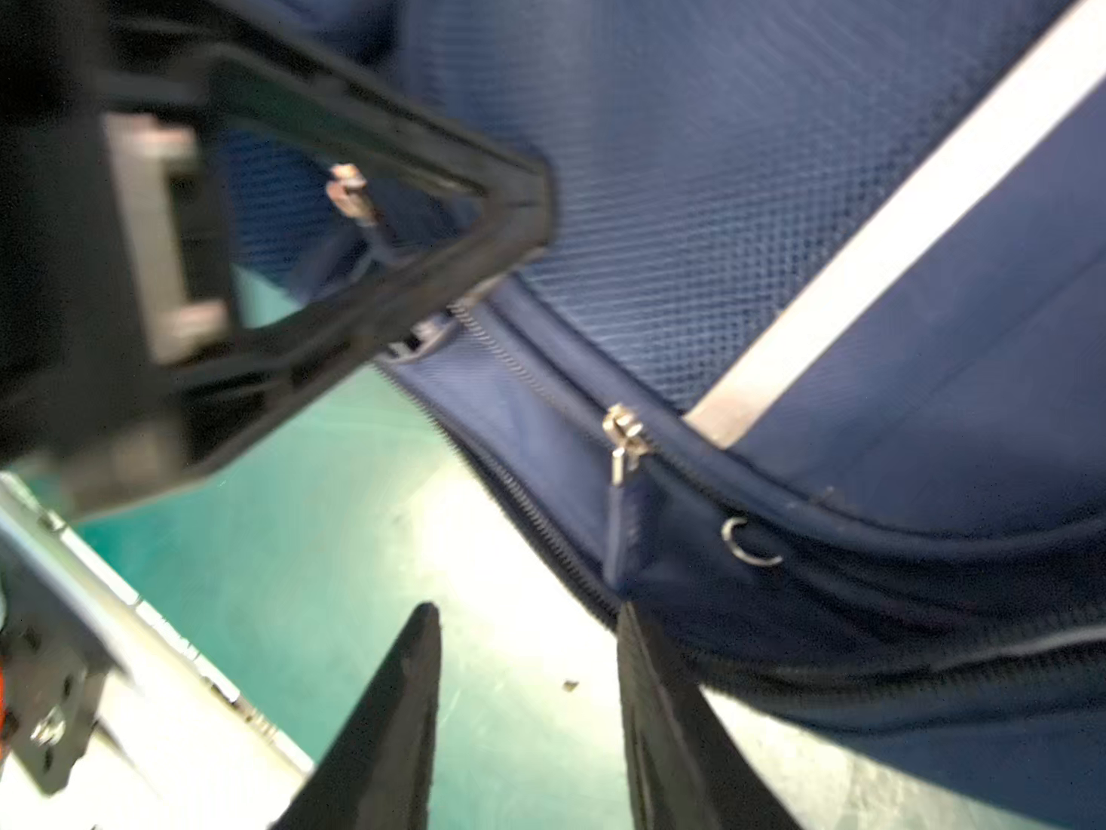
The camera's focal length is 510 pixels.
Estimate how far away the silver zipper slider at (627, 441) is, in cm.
12.0
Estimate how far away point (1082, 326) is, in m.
0.088
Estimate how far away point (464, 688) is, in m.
0.168
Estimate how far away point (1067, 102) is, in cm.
8.1
